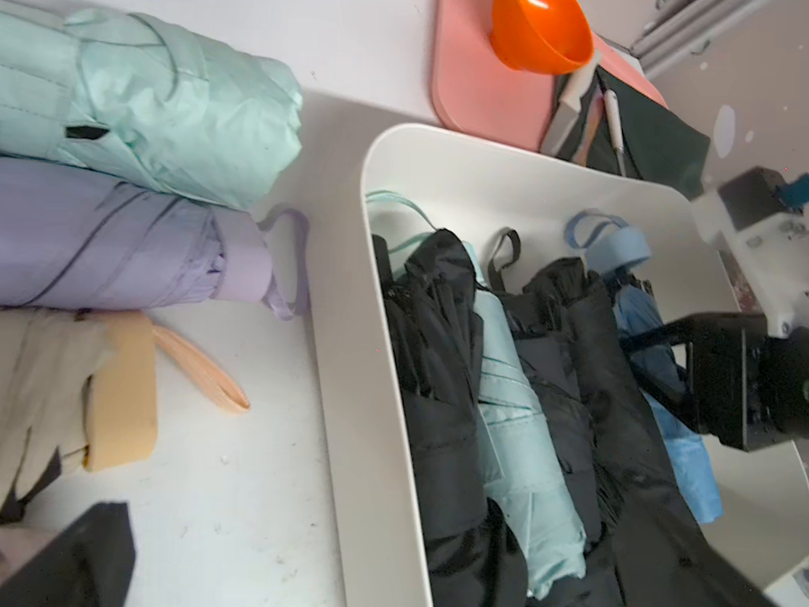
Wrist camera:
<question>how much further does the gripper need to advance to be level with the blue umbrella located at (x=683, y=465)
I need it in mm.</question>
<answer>159</answer>
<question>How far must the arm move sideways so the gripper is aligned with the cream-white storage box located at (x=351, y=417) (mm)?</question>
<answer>left by 11</answer>
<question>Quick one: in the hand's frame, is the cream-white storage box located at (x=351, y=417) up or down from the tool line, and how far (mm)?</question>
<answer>down by 83</answer>
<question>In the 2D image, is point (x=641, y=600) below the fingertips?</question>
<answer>yes</answer>
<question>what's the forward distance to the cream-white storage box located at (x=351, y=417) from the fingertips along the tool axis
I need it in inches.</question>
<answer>4.1</answer>
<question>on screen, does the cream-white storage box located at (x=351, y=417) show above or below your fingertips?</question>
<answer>above</answer>
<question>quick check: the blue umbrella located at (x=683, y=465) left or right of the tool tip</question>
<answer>right</answer>
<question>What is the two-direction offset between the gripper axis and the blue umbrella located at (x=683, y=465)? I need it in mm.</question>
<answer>right by 190, down by 177</answer>
